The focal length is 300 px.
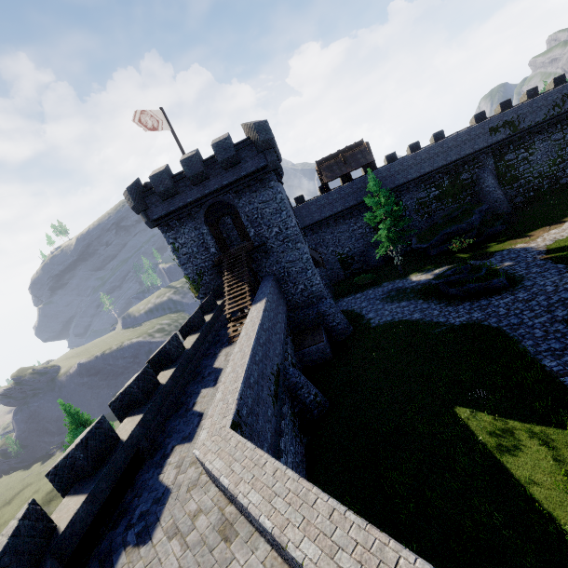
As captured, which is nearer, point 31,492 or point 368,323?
point 368,323

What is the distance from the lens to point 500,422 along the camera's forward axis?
12139 mm

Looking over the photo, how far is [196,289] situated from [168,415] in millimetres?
13684

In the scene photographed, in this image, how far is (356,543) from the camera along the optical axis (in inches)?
167

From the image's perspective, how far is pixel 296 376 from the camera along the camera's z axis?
1644 centimetres

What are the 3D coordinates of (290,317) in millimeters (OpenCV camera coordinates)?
(566, 2720, 24599)

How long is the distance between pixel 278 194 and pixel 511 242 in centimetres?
2128

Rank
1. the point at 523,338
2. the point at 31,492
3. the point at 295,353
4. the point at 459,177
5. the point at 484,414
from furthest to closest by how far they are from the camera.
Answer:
the point at 31,492 > the point at 459,177 > the point at 295,353 > the point at 523,338 > the point at 484,414

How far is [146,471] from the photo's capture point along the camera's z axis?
367 inches

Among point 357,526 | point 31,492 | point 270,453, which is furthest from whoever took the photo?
point 31,492

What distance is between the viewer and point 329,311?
23650mm

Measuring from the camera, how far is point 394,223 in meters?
28.8

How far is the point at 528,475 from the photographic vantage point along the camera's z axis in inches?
410

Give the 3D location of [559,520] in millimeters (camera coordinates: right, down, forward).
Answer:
(8401, 7207, 9161)

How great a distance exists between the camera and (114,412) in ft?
37.6

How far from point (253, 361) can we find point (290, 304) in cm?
1316

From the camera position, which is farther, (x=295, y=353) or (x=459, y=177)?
(x=459, y=177)

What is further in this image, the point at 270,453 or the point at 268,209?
the point at 268,209

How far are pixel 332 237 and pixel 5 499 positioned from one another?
9137cm

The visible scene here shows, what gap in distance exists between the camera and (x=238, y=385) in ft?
31.7

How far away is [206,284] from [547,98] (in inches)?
1564

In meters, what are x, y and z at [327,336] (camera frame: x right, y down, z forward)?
(3.49, 4.25, 24.13)

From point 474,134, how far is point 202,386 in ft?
123
